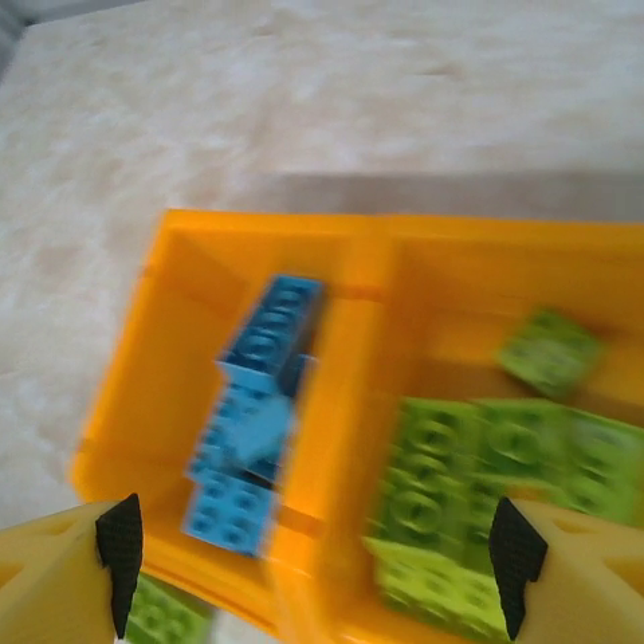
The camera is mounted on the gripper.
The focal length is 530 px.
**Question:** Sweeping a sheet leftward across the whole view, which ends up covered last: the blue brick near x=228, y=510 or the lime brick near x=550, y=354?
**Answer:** the blue brick

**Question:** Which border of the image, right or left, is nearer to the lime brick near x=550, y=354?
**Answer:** right

